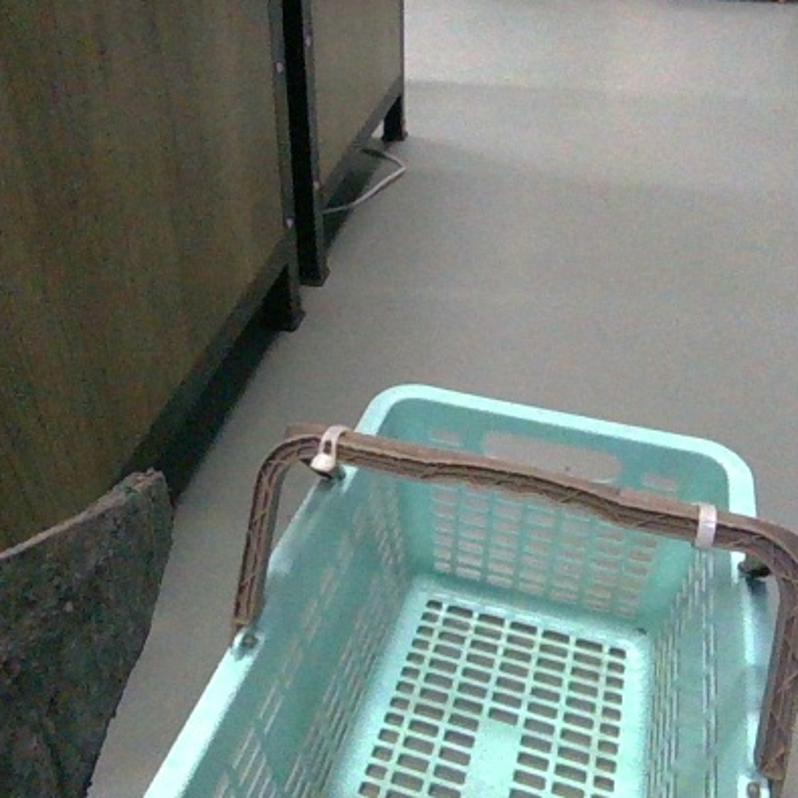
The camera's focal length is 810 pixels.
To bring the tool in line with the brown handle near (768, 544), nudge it right.
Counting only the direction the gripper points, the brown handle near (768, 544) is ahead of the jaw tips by 186 mm.
